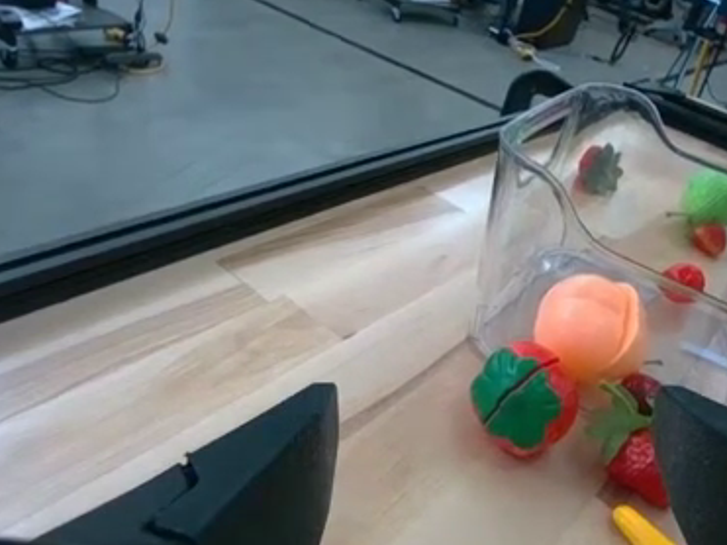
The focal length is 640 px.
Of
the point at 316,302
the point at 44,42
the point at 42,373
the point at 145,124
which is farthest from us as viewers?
the point at 44,42

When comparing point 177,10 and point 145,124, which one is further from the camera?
point 177,10

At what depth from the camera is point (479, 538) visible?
0.815 feet

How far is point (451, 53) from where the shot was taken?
120.56 inches

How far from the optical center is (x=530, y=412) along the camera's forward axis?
25.5 centimetres

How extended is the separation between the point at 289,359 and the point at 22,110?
2152mm

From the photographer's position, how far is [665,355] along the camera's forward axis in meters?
0.259

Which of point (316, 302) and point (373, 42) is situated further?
point (373, 42)

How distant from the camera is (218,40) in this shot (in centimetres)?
282.2

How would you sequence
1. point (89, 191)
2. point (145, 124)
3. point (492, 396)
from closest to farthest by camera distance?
point (492, 396), point (89, 191), point (145, 124)

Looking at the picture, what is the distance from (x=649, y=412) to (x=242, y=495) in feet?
0.791

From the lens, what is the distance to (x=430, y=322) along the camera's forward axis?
1.203ft

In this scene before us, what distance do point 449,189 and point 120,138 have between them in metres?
1.790

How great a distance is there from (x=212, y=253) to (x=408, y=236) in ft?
0.436

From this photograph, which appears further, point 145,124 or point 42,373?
point 145,124

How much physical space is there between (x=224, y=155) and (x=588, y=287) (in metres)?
1.898

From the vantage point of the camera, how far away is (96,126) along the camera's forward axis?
6.961ft

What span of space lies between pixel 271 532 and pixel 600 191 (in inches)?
15.38

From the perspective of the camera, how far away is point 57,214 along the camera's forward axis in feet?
5.697

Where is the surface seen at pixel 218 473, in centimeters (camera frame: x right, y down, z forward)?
(-1.6, 2.3, 7.3)

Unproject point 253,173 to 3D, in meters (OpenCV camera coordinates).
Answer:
(-0.325, -0.298, 1.995)

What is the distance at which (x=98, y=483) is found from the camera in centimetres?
25.8

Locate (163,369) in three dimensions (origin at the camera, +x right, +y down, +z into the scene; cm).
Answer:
(-9.4, 4.6, 31.3)
